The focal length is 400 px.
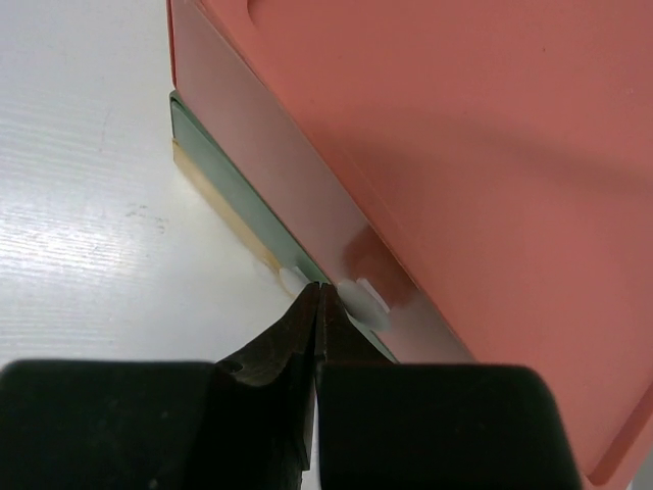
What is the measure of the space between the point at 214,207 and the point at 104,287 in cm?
8.9

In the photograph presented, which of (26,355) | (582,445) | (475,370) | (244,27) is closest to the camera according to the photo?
(475,370)

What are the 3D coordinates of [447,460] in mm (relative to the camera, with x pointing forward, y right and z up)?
(29, 8, -16)

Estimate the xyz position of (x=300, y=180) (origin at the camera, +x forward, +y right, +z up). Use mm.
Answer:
(124, -11, 19)

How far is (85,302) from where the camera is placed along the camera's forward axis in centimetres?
25.9

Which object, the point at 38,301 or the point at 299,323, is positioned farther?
the point at 38,301

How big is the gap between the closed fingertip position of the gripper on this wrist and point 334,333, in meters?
0.055

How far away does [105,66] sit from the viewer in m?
0.264

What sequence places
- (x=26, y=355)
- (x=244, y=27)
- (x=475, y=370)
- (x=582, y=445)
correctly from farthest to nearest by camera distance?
(x=26, y=355), (x=582, y=445), (x=244, y=27), (x=475, y=370)

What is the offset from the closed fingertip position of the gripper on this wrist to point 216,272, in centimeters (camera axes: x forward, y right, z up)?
(14.2, -8.1, -0.3)

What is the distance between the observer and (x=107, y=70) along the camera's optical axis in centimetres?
26.5

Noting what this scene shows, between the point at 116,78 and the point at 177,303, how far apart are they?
158mm

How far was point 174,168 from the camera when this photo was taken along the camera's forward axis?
11.04 inches

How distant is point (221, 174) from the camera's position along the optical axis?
0.202 meters

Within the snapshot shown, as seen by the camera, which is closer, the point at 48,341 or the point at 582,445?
the point at 582,445

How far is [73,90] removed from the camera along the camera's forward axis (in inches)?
10.13

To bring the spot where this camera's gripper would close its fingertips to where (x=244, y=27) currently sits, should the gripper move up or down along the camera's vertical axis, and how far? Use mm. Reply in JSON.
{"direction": "up", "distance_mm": 73}

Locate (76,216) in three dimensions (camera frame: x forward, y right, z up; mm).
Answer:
(257, -169, 16)

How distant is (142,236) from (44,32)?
141mm

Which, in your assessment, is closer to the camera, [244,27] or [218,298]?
[244,27]

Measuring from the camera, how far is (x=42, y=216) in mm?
250

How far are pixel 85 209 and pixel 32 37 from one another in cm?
11.1

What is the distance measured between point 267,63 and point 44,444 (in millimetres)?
93

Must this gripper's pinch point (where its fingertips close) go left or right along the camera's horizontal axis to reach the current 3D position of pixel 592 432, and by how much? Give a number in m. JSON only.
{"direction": "right", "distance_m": 0.086}

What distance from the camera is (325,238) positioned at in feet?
0.456

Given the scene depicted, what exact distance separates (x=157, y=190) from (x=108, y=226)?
0.129 ft

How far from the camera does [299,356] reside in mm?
81
